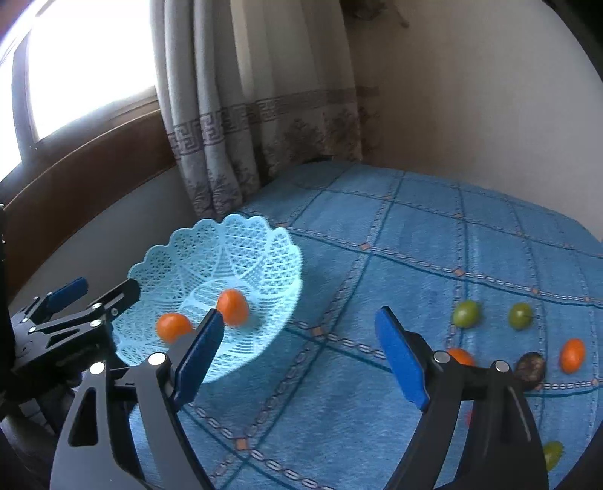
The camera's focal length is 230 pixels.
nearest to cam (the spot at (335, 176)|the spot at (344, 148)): spot at (335, 176)
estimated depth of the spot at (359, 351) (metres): 0.191
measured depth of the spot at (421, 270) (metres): 0.249
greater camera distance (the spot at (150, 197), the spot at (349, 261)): spot at (150, 197)
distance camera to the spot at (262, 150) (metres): 0.452
